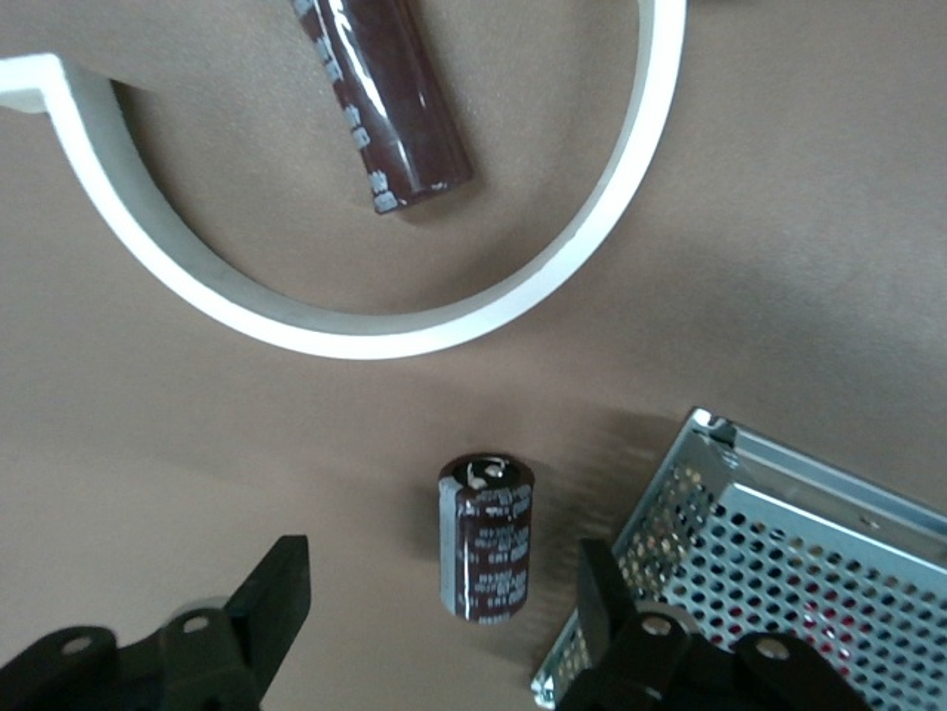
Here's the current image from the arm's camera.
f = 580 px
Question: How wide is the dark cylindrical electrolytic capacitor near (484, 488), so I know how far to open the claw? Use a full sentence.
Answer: Edge to edge, the dark cylindrical electrolytic capacitor near (484, 488) spans 2.7 centimetres.

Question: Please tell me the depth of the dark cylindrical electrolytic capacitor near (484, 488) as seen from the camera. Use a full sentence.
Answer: The range from the camera to the dark cylindrical electrolytic capacitor near (484, 488) is 17.5 centimetres.

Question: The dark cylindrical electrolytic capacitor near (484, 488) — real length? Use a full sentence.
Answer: At its longest, the dark cylindrical electrolytic capacitor near (484, 488) measures roughly 5.3 centimetres.

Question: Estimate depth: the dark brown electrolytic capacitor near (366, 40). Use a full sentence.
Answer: Relative to the camera, the dark brown electrolytic capacitor near (366, 40) sits at a depth of 13.6 centimetres.

